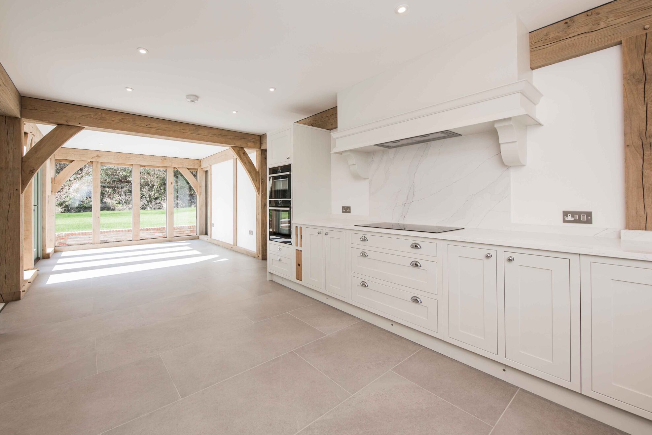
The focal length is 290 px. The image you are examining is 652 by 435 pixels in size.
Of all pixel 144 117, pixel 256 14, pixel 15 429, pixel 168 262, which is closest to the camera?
pixel 15 429

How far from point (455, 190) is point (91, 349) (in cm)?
349

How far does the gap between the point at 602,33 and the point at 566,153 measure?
820 millimetres

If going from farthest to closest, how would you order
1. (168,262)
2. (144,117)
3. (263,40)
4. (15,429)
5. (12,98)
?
(168,262), (144,117), (12,98), (263,40), (15,429)

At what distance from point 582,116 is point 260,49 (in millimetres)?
2558

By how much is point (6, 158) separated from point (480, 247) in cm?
515

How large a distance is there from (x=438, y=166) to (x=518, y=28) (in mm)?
1238

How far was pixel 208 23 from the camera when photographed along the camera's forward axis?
2007 mm

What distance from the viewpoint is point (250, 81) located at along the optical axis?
3102mm

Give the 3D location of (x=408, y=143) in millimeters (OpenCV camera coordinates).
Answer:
(828, -795, 3091)

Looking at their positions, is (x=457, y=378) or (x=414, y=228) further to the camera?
(x=414, y=228)

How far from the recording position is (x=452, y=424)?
1.74 m

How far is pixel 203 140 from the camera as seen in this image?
4873 millimetres

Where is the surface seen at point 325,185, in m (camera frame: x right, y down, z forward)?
(-0.06, -0.48, 4.19)

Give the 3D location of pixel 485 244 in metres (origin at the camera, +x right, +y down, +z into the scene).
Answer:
(1.06, 0.16, 2.13)

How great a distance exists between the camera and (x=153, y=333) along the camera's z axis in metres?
2.57

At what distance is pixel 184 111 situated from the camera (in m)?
4.00

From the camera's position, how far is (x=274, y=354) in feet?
7.61

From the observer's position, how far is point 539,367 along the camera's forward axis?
1979mm

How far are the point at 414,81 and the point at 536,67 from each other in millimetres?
901

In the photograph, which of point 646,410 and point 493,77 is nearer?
point 646,410

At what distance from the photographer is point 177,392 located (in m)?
1.83

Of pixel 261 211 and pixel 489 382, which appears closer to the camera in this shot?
pixel 489 382
